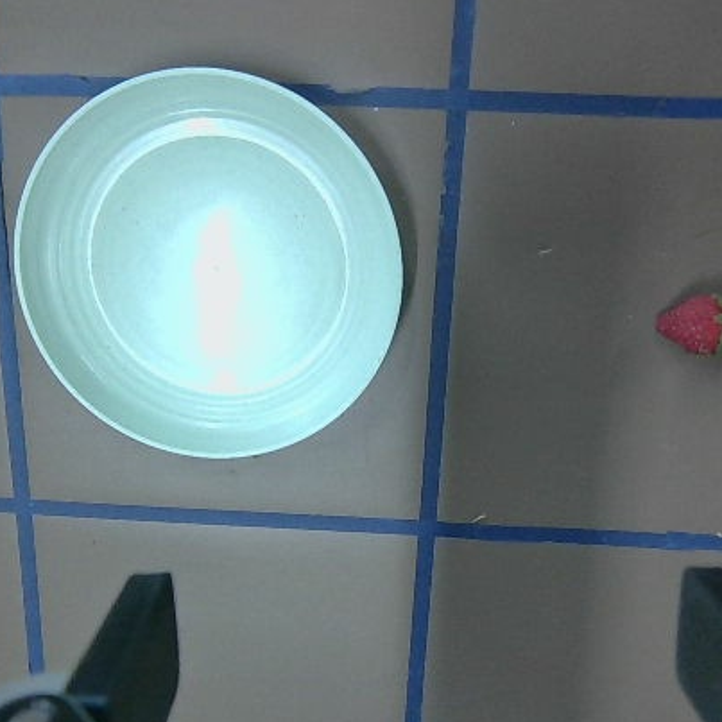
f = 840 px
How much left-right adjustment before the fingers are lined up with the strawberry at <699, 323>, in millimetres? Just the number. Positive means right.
+148
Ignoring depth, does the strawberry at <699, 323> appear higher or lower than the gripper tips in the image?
higher
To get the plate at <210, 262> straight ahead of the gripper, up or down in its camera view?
up
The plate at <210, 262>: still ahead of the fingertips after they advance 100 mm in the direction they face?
yes
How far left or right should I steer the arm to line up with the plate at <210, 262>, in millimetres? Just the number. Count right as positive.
-99
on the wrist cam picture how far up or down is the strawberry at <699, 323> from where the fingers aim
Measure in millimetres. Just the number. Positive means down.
-15
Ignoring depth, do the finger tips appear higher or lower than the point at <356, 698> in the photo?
higher
